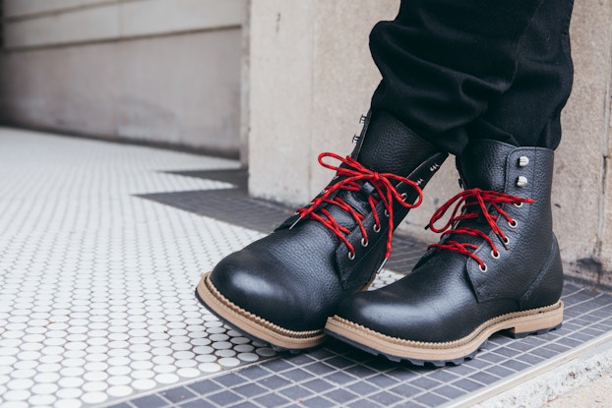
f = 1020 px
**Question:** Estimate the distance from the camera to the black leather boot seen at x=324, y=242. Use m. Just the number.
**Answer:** 1.23

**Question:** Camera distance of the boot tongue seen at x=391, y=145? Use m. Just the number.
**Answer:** 1.25

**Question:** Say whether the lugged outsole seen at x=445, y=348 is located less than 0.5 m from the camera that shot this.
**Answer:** No.

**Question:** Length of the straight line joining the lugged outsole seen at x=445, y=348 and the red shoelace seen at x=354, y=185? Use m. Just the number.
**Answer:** 0.23

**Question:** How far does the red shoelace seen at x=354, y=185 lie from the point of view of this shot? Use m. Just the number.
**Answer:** 1.25

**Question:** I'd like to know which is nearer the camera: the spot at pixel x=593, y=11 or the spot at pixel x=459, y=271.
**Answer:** spot at pixel x=459, y=271

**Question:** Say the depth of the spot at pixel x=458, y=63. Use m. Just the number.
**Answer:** 1.23

